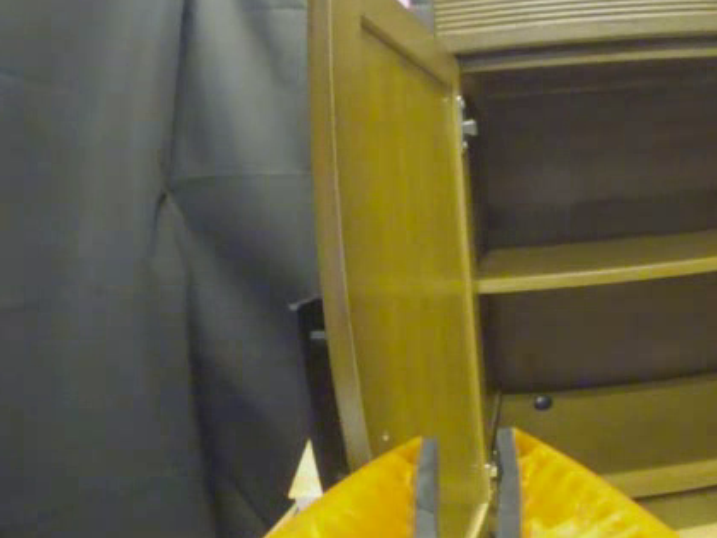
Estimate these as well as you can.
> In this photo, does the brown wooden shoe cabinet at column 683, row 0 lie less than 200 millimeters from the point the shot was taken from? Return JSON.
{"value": false}
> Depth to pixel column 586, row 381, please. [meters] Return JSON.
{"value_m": 0.803}
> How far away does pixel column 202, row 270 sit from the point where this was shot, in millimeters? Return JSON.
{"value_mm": 1182}
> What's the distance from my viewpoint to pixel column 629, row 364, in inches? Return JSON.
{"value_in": 30.9}
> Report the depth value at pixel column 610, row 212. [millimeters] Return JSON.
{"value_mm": 703}
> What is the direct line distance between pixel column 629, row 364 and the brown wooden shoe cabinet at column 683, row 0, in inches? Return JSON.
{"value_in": 24.9}
